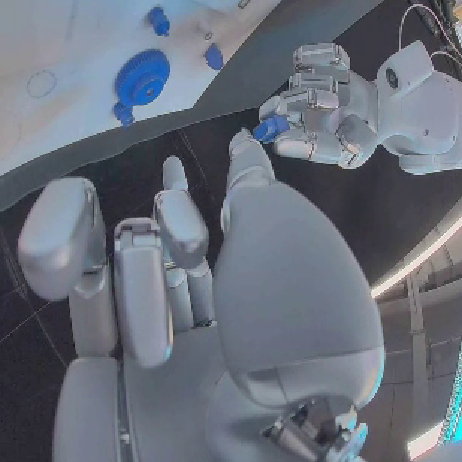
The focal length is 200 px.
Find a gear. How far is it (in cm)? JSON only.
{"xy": [142, 78], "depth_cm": 16.8}
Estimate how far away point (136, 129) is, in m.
0.28
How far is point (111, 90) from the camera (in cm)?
17.2
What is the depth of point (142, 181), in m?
0.79
